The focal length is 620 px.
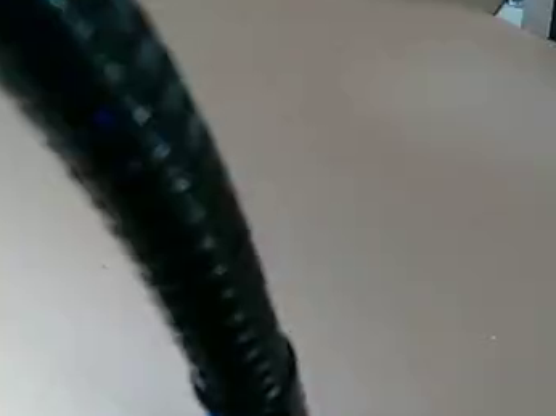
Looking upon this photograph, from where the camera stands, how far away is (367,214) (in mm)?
244

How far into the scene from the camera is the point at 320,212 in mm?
250

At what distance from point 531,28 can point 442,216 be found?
10.8 centimetres

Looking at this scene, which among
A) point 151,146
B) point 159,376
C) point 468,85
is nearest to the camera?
point 151,146

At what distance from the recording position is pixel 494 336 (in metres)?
0.201

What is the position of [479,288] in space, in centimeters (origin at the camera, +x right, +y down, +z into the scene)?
(7.2, 2.8, 21.3)

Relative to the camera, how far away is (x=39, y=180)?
0.300 m

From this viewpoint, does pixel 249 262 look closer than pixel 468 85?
Yes

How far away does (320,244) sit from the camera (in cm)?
24.1

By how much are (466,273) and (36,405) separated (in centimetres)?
16.1

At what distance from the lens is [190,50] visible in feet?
1.093

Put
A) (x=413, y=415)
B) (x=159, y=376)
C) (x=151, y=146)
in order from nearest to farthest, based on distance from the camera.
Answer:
1. (x=151, y=146)
2. (x=413, y=415)
3. (x=159, y=376)

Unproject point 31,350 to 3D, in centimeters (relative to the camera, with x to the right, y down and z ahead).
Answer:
(-9.2, 5.4, 24.2)

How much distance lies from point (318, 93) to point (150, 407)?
0.513 feet

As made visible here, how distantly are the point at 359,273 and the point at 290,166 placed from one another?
0.063 m

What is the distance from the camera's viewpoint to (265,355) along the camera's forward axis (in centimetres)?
6.8

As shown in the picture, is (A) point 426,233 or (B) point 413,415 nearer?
(B) point 413,415

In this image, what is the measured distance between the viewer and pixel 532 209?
0.228 m

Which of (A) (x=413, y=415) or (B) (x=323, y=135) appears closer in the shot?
(A) (x=413, y=415)

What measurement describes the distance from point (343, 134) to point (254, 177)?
4.3 centimetres

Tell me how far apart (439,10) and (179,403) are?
221mm

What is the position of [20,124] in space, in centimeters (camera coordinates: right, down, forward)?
(-12.5, -4.0, 32.7)

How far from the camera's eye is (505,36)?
28.7 cm
